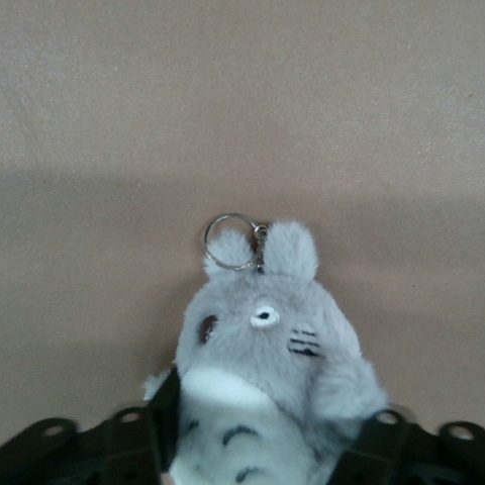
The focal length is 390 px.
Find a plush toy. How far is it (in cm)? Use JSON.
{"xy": [282, 388], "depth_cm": 11.5}
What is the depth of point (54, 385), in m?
0.16
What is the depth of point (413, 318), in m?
0.18
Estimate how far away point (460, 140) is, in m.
0.16
